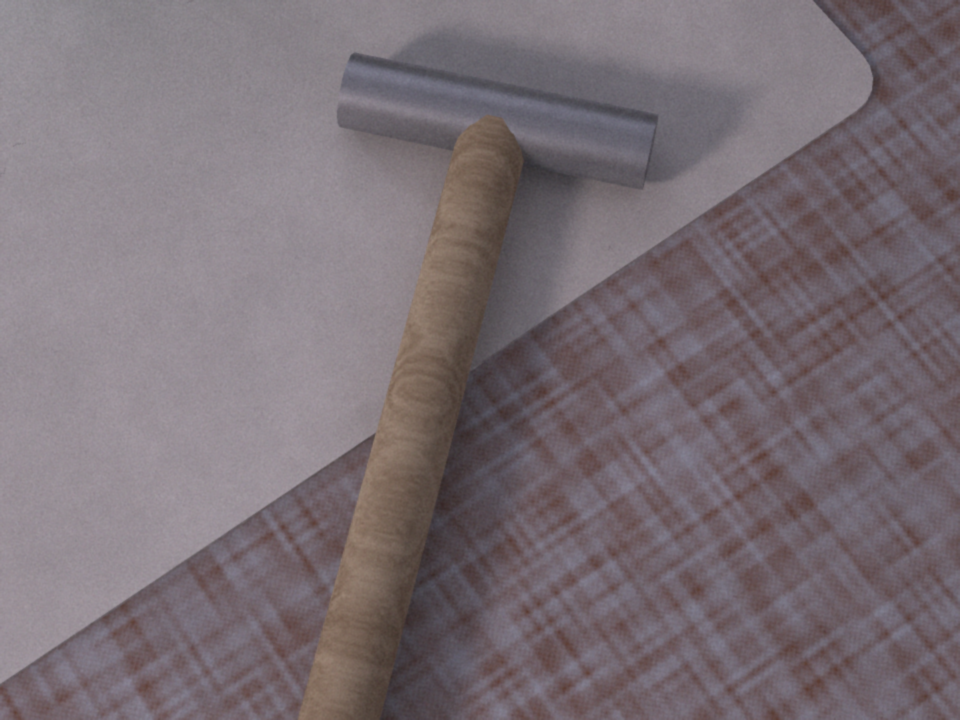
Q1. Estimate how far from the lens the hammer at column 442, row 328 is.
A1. 65.5 cm

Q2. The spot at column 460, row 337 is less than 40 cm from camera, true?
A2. no

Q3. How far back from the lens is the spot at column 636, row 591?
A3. 64.9 cm

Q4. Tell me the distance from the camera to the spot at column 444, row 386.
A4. 64.9 cm

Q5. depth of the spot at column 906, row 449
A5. 66.7 cm

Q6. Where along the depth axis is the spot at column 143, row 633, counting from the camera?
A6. 64.4 cm

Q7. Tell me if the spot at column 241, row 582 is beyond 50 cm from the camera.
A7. yes

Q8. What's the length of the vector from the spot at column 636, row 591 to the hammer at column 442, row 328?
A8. 10.8 cm

